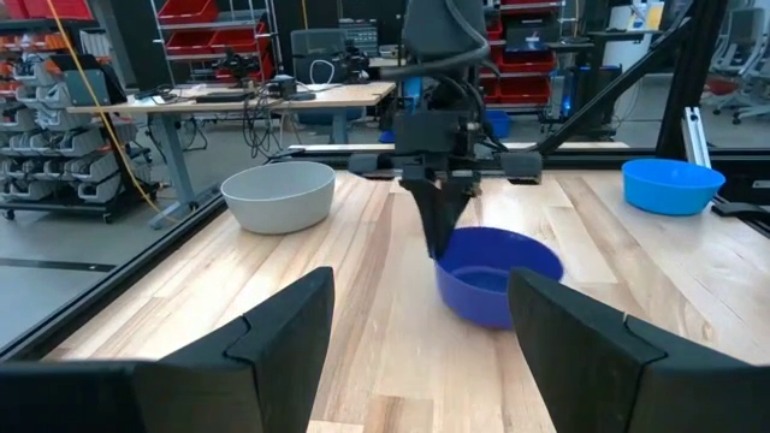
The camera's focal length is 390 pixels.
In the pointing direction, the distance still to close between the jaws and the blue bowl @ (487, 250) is 0.281 metres.
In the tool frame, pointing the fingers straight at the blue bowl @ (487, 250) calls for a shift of 0.094 metres to the right and 0.116 metres down.
